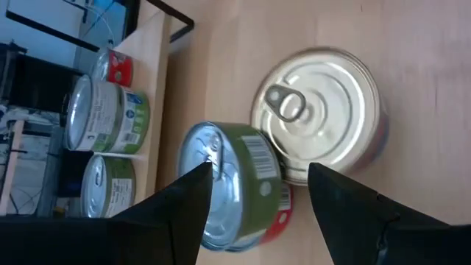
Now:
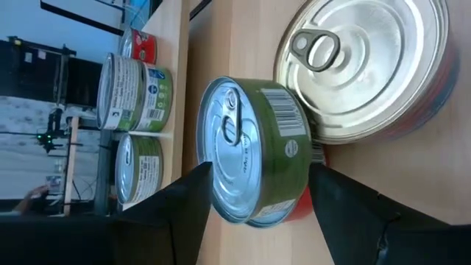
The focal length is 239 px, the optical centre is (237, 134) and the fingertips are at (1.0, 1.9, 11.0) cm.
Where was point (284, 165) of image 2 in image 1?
[259, 202]
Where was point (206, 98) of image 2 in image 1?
[189, 135]
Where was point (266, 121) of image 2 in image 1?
[246, 166]
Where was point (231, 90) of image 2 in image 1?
[214, 134]
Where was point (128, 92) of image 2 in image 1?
[105, 116]
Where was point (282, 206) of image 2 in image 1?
[255, 235]
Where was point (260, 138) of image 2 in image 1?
[240, 179]
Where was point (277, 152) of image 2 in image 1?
[254, 191]
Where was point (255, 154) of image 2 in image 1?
[235, 193]
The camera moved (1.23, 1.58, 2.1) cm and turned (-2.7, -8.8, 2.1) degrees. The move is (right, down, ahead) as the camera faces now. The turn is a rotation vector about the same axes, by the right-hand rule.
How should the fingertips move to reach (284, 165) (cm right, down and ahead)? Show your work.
In image 1: (259, 202)
Lens distortion: small
Without the rotation = (259, 202) rotated by (2.7, 8.8, -2.1) degrees = (299, 190)
Shift in y = 190 - 165 = 25 px
Pixels from centre = 190 - 134 = 56 px
Depth = (focal length * move down - pixels from centre * move ahead) / shift = (239 * 1.58 - 56 * 2.1) / 25 = (377.62 - 117.6) / 25 = 260.02 / 25 = 10.4 cm
Right of the camera = (x - centre x) * depth / focal length = (284 - 237) * 10.4 / 239 = 2.0 cm
Down from the camera = (y - centre y) * depth / focal length = (165 - 134) * 10.4 / 239 = 1.3 cm
Offset = (right, down, depth) - fingertips = (2.0, 1.3, 10.4) - (1.0, 1.9, 11.0) = (1.0, -0.6, -0.6) cm
Between the fingers? yes
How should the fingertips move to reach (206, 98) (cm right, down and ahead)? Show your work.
In image 1: (189, 135)
Lens distortion: small
Without the rotation = (189, 135) rotated by (2.7, 8.8, -2.1) degrees = (226, 125)
Shift in y = 125 - 98 = 27 px
Pixels from centre = 125 - 134 = -9 px
Depth = (focal length * move down - pixels from centre * move ahead) / shift = (239 * 1.58 - (-9) * 2.1) / 27 = (377.62 - (-18.9)) / 27 = 396.52 / 27 = 14.7 cm
Right of the camera = (x - centre x) * depth / focal length = (206 - 237) * 14.7 / 239 = -1.9 cm
Down from the camera = (y - centre y) * depth / focal length = (98 - 134) * 14.7 / 239 = -2.2 cm
Offset = (right, down, depth) - fingertips = (-1.9, -2.2, 14.7) - (1.0, 1.9, 11.0) = (-2.9, -4.1, 3.7) cm
Between the fingers? no
